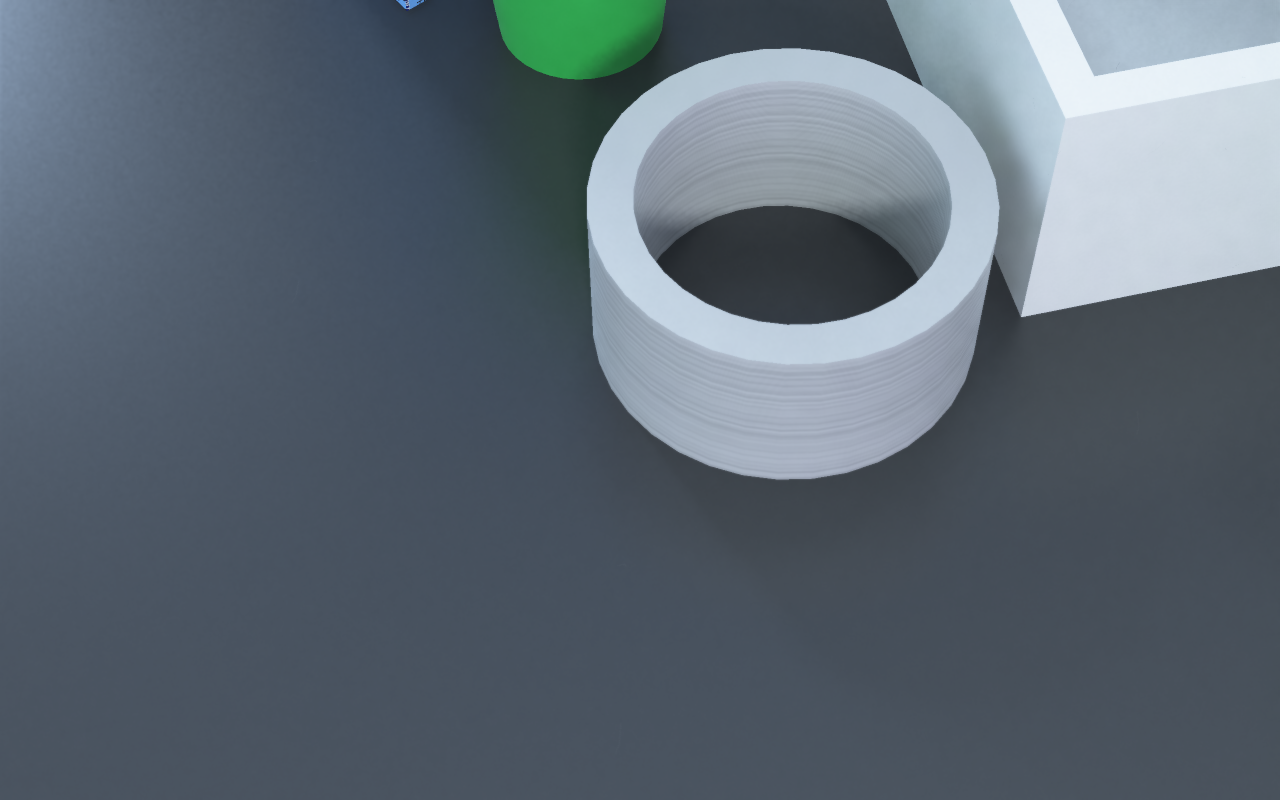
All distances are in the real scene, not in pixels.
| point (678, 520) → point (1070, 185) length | 0.123 metres |
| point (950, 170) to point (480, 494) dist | 0.138 metres |
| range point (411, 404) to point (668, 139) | 0.092 metres |
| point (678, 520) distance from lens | 0.508 metres |
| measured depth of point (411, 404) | 0.528 metres |
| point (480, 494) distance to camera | 0.513 metres |
